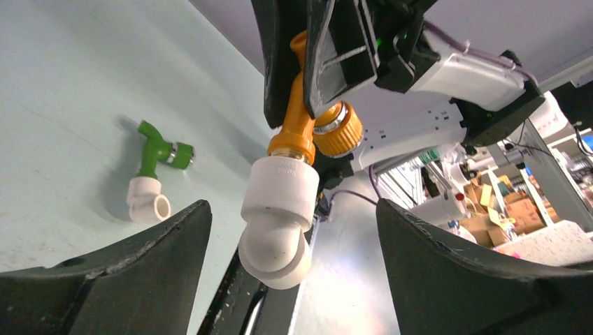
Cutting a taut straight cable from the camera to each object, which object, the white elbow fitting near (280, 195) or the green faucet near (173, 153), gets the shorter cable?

The white elbow fitting.

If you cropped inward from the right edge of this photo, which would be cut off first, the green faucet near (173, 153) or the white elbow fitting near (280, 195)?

The white elbow fitting.

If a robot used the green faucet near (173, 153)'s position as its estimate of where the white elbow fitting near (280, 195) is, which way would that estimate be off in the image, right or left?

Left.

